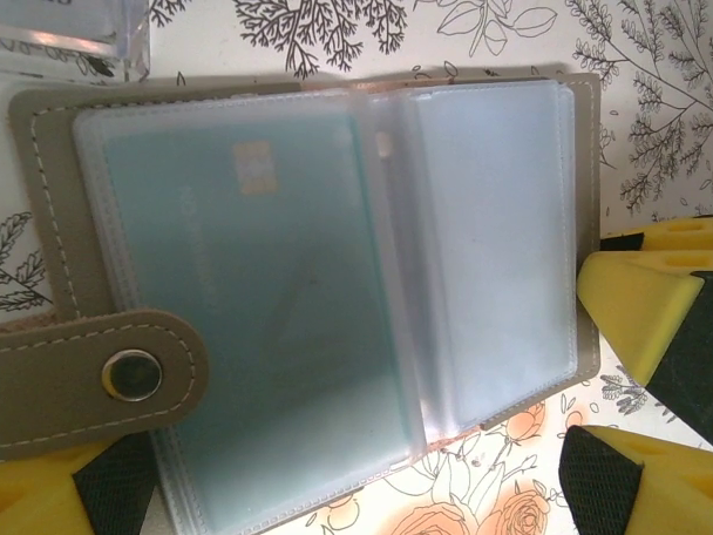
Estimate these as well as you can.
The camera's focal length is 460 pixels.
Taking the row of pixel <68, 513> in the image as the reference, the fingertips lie above it.
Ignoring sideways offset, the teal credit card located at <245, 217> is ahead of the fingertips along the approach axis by 0.022 meters.
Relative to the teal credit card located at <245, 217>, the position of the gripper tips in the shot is lower.
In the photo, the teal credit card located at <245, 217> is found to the left of the gripper.
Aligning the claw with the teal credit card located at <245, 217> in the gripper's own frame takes 0.023 meters to the left and 0.042 meters up.
